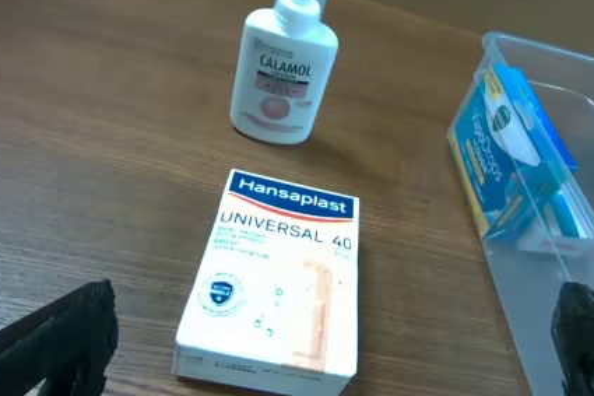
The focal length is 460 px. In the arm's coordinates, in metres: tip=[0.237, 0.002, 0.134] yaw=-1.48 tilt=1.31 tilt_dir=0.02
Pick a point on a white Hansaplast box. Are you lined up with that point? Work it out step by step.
White Hansaplast box: pixel (267, 337)
Where the gripper would land if it went straight down: below the image
Offset right in the image: about 0.001 m
Offset up in the image: about 0.046 m
Image right, in the arm's axes = (cos(yaw), sin(yaw)) = (cos(-1.48), sin(-1.48)) = (0.091, -0.996)
Image up, in the arm's axes = (-sin(yaw), cos(yaw)) = (0.996, 0.091)
Move = offset right * image right + offset up * image up = 0.001 * (0.091, -0.996) + 0.046 * (0.996, 0.091) = (0.046, 0.003) m
New position = tip + move = (0.237, 0.002) + (0.046, 0.003) = (0.283, 0.005) m
Length of the move = sqrt(0.046^2 + 0.003^2) = 0.046 m
Lined up (within 0.02 m)? 0.046 >= 0.02, so no
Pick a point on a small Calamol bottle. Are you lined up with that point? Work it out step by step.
Small Calamol bottle: pixel (288, 44)
Where the gripper would land if it went straight down: below the image
Offset right in the image: about -0.015 m
Offset up in the image: about 0.208 m
Image right, in the arm's axes = (cos(yaw), sin(yaw)) = (cos(-1.48), sin(-1.48)) = (0.091, -0.996)
Image up, in the arm's axes = (-sin(yaw), cos(yaw)) = (0.996, 0.091)
Move = offset right * image right + offset up * image up = -0.015 * (0.091, -0.996) + 0.208 * (0.996, 0.091) = (0.206, 0.034) m
New position = tip + move = (0.237, 0.002) + (0.206, 0.034) = (0.443, 0.036) m
Length of the move = sqrt(0.206^2 + 0.034^2) = 0.209 m
Lined up (within 0.02 m)? 0.209 >= 0.02, so no
